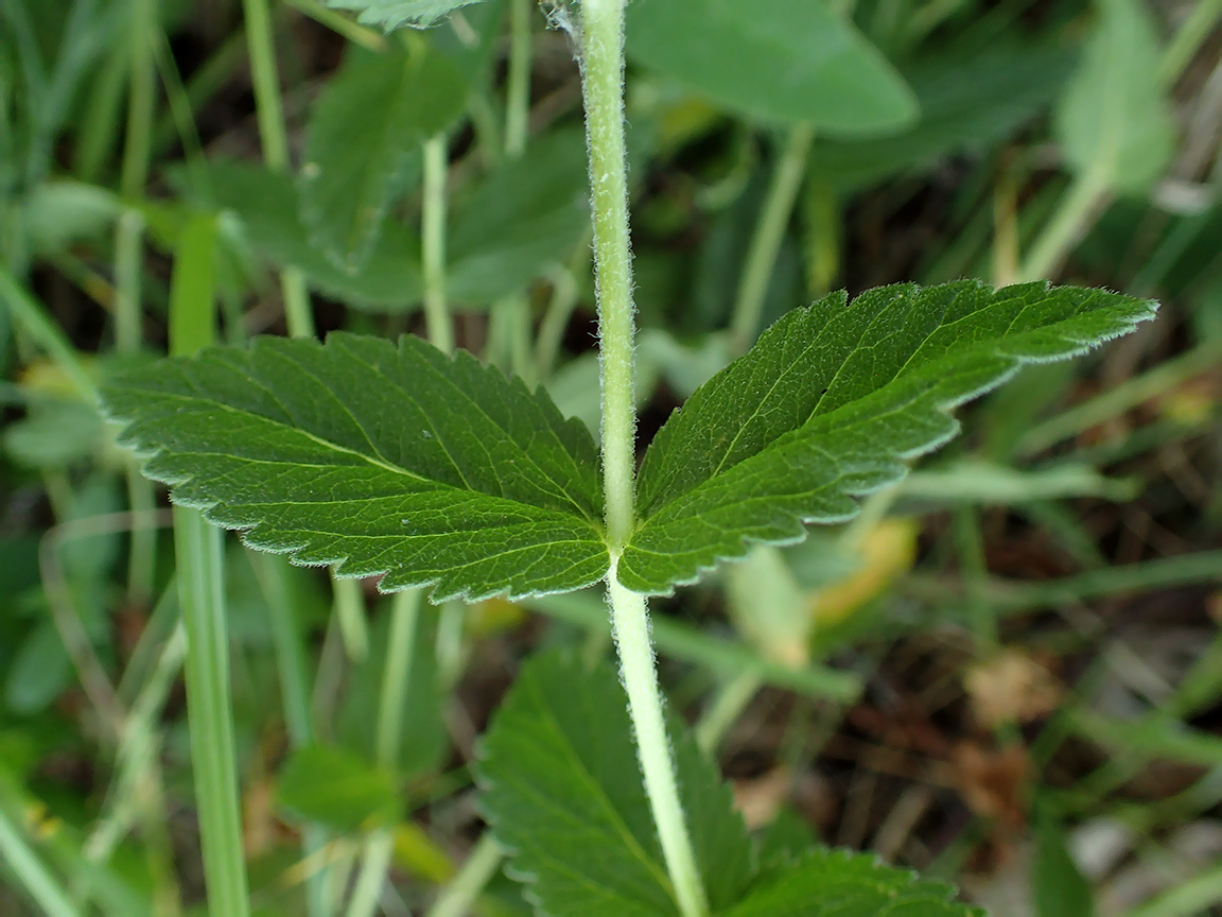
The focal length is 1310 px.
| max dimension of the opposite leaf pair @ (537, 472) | 82 mm |
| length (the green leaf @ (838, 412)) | 45 mm |
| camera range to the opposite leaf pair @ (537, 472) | 111 mm |
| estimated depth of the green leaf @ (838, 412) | 98 mm |
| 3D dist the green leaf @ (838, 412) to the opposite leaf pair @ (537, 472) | 27 mm |
